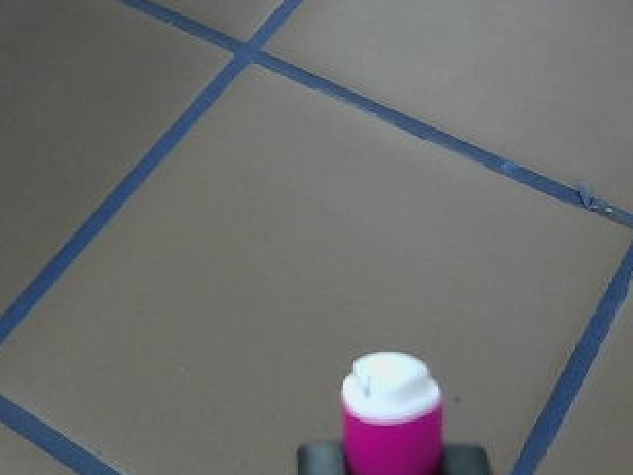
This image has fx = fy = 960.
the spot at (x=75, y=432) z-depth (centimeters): 44.1
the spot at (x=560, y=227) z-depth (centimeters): 48.4
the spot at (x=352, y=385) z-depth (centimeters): 15.2
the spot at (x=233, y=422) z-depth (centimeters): 44.0
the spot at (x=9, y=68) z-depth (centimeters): 55.9
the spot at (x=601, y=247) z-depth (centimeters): 47.7
